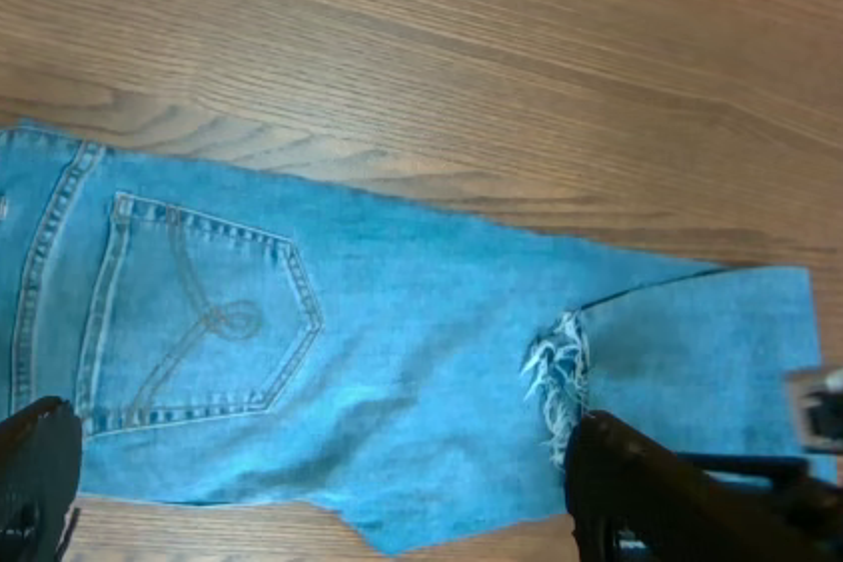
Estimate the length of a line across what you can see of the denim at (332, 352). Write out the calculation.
True size ≈ 21.0 cm
Endpoints: (311, 500), (357, 190)
Size in the image = sqrt((357 - 311)^2 + (500 - 190)^2) = 313 px
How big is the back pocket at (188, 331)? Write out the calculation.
True size ≈ 14.0 cm
Endpoints: (89, 309), (302, 358)
Size in the image = sqrt((302 - 89)^2 + (358 - 309)^2) = 219 px
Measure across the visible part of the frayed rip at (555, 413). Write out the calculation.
True size ≈ 10.4 cm
Endpoints: (555, 325), (555, 465)
Size in the image = 465 - 325 = 140 px
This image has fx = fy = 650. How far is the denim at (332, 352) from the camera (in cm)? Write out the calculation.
Depth = focal length * true size / size in the image = 650 * 21.0 / 313 = 43.6 cm
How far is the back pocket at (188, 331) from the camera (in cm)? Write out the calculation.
Depth = focal length * true size / size in the image = 650 * 14.0 / 219 = 41.6 cm
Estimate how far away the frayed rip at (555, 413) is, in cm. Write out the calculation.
Depth = focal length * true size / size in the image = 650 * 10.4 / 140 = 48.3 cm
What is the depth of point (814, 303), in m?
0.579
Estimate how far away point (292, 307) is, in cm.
43.8
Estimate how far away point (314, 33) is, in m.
0.448
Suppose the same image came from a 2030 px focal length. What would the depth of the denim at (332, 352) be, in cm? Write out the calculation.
Depth = focal length * true size / size in the image = 2030 * 21.0 / 313 = 136.2 cm
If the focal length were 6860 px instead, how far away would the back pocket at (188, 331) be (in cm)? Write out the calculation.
Depth = focal length * true size / size in the image = 6860 * 14.0 / 219 = 438.5 cm
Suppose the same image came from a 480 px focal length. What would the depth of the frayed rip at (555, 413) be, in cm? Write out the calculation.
Depth = focal length * true size / size in the image = 480 * 10.4 / 140 = 35.7 cm
